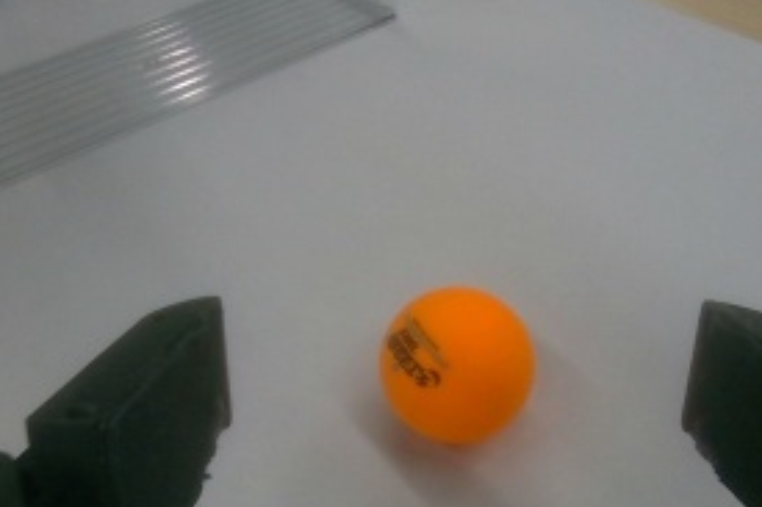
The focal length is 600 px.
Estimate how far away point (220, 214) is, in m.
0.233
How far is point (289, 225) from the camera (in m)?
0.227
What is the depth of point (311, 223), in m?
0.228
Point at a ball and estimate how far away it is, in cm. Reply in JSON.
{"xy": [458, 364], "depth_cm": 14.0}
